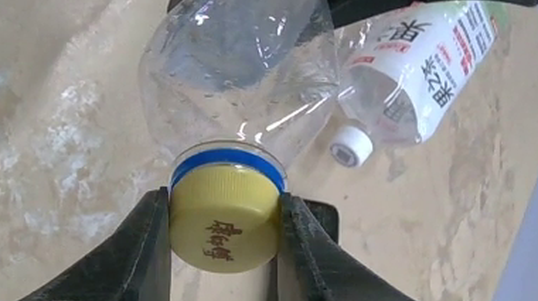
If this photo were mirrored top-to-bottom, would the white cap at pixel 350,147 appear on the left or right of the bottle at pixel 239,68? right
If the white cap at pixel 350,147 is the target, is a rightward correction in the camera view the wrong move? no
With y measured upward from the image's bottom edge, is the y of the white cap at pixel 350,147 greater than the y of the bottle at pixel 239,68? no
After exchanging the positions of the white cap at pixel 350,147 and the bottle at pixel 239,68, would the camera see the bottle at pixel 239,68 as the more distant of the two? yes
